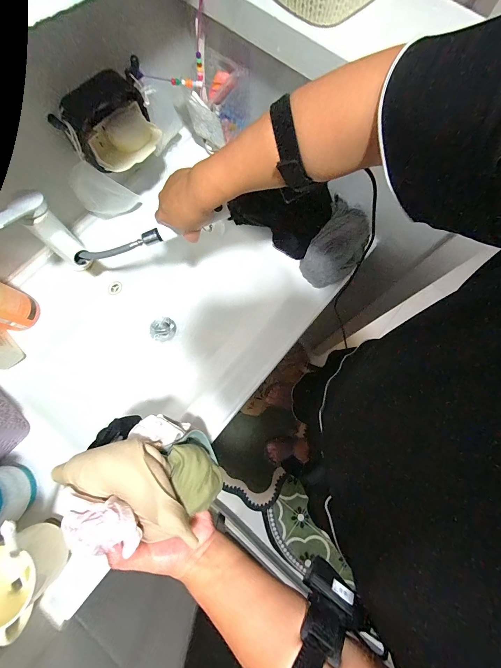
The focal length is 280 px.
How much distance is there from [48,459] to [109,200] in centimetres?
47.6

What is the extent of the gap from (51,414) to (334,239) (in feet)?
1.990

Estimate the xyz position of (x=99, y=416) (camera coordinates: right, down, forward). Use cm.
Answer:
(-30.5, 16.6, 56.6)

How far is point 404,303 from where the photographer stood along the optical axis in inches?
24.13

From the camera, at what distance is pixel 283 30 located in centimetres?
37.2

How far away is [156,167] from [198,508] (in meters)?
0.638

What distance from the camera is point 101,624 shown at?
0.450m

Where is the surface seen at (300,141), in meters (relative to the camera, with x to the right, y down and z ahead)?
(0.046, -0.177, 0.259)

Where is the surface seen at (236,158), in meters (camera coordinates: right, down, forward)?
(-0.015, -0.183, 0.292)

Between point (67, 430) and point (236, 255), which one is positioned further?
point (236, 255)

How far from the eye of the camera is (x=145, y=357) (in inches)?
25.00

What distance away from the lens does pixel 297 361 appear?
4.361 feet

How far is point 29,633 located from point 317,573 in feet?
1.336

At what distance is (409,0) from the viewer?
389 millimetres

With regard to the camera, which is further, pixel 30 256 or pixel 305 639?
pixel 30 256

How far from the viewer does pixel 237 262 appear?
2.106ft

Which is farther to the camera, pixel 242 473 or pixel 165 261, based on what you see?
pixel 242 473

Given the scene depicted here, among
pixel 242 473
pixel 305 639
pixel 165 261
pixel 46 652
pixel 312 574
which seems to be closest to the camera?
pixel 305 639

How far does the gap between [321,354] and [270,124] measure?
1.144 meters

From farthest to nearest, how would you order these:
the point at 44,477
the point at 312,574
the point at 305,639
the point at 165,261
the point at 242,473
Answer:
1. the point at 242,473
2. the point at 165,261
3. the point at 44,477
4. the point at 312,574
5. the point at 305,639

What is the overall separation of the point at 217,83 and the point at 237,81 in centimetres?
3.8

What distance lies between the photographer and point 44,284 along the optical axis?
1.768 ft

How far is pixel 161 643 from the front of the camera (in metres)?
0.486
